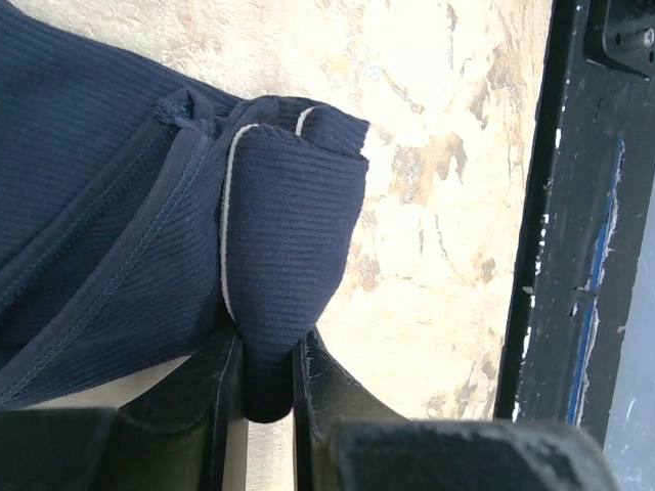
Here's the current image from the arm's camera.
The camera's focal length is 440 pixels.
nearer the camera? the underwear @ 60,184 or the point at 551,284 the underwear @ 60,184
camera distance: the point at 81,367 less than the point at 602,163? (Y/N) Y
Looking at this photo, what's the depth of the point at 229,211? 108 mm
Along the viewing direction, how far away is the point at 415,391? 214 mm
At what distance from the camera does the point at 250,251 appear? 108 mm
